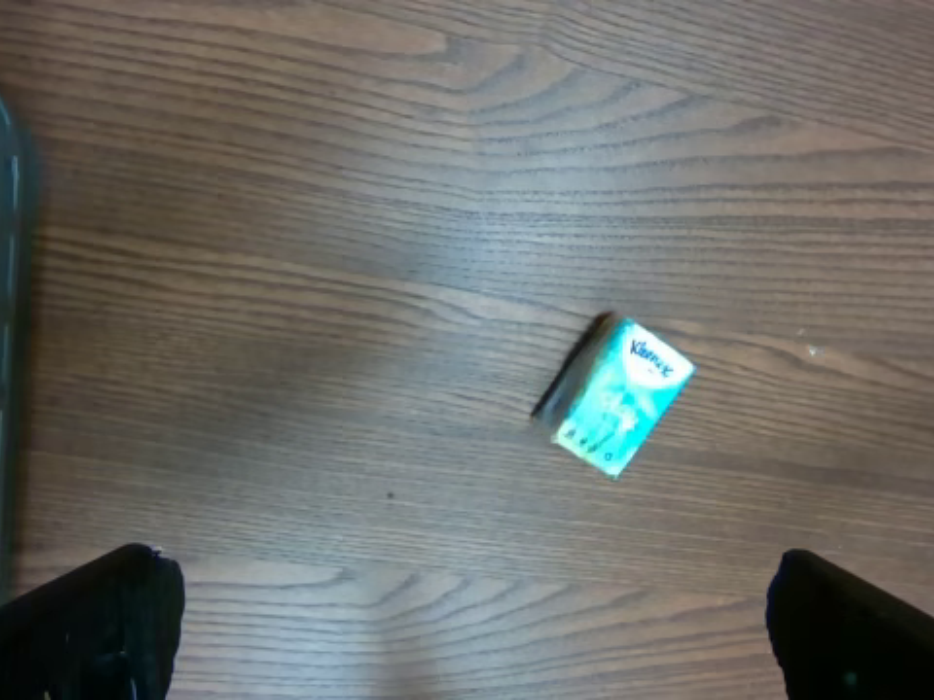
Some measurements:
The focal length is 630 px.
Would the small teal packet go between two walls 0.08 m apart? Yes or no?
Yes.
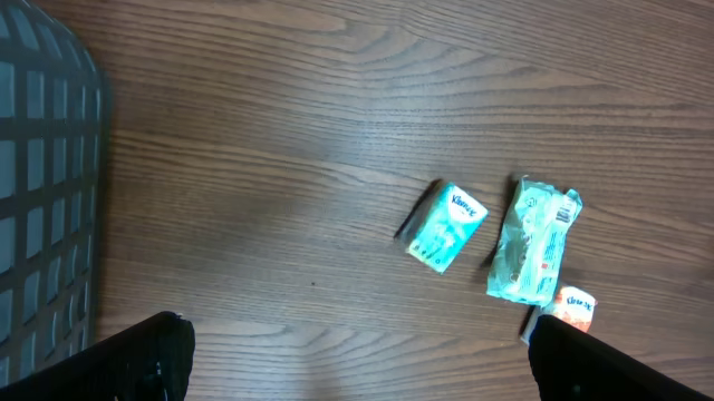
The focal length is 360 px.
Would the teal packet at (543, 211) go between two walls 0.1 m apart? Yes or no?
Yes.
